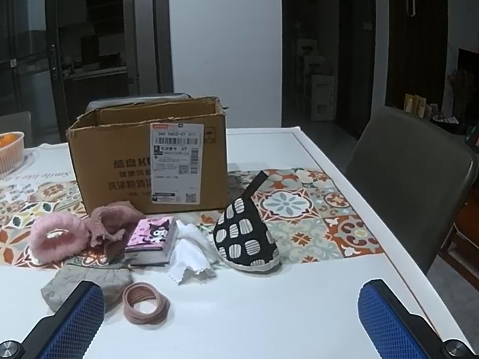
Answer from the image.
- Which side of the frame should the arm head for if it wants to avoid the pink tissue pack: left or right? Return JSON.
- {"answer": "right"}
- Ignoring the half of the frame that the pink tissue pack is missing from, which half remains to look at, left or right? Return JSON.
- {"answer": "left"}
